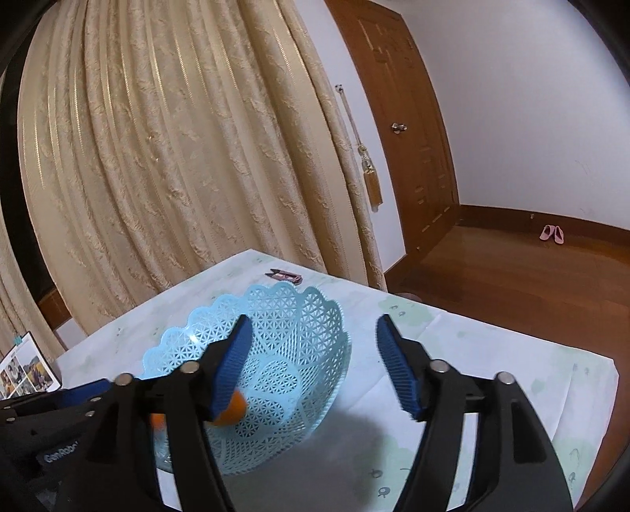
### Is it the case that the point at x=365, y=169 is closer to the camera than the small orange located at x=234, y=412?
No

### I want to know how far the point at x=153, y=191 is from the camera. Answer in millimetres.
628 mm

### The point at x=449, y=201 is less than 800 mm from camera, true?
No

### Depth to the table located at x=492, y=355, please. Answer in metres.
0.145 m

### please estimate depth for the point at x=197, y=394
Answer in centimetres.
6.5 cm

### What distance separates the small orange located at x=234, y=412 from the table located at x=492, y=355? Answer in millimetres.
214 mm

